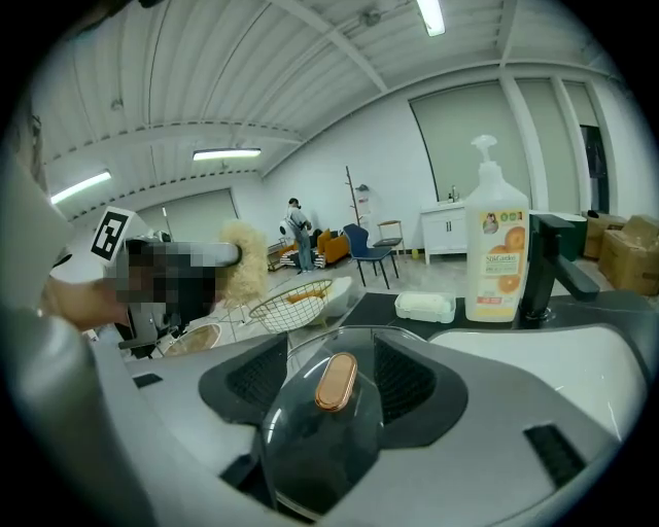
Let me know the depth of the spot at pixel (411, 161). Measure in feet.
About 6.8 ft
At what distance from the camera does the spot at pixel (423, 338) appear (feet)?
About 0.8 ft
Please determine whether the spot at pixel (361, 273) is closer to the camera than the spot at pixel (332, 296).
No
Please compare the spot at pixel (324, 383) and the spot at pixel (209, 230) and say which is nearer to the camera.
The spot at pixel (324, 383)
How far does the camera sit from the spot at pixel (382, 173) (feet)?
About 7.9 ft
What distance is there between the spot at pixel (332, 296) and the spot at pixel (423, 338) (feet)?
About 3.9 ft
